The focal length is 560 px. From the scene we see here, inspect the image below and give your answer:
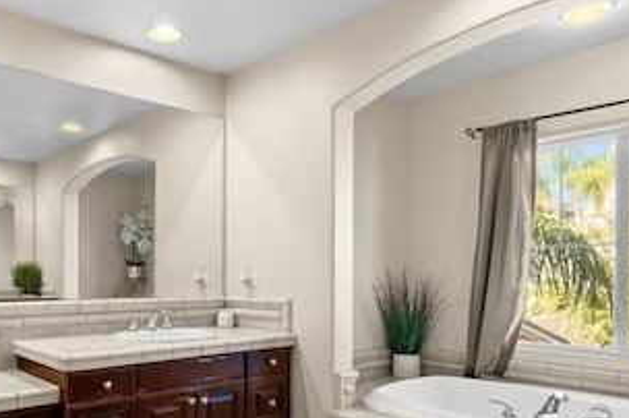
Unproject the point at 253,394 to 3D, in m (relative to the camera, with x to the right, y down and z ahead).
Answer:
(-0.32, 0.95, 2.75)

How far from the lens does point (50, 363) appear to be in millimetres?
2068

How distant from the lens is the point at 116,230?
304 centimetres

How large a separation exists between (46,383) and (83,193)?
122cm

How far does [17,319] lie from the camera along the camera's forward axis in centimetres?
243

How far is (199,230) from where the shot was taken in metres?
3.35

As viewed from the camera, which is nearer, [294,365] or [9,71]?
[9,71]

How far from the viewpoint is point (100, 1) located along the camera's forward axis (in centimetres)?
258

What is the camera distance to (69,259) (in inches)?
109

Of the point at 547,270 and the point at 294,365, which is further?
the point at 547,270

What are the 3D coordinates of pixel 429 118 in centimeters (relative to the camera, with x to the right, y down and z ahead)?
(72, -58, 412)

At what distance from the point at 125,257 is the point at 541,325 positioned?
8.47ft

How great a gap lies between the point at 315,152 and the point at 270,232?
52 cm

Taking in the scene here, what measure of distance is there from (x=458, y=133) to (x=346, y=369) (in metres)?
1.83

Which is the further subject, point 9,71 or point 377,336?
point 377,336

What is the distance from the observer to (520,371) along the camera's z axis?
11.7 ft

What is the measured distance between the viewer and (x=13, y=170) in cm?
265

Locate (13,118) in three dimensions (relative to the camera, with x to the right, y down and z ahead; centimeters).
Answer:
(-152, -46, 265)

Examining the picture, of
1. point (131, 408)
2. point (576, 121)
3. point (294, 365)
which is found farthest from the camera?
point (576, 121)

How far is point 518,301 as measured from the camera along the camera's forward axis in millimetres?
3520

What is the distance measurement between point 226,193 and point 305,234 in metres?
0.67

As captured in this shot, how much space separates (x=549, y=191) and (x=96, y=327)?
2837 millimetres

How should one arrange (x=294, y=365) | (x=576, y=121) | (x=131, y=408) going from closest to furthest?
(x=131, y=408), (x=294, y=365), (x=576, y=121)
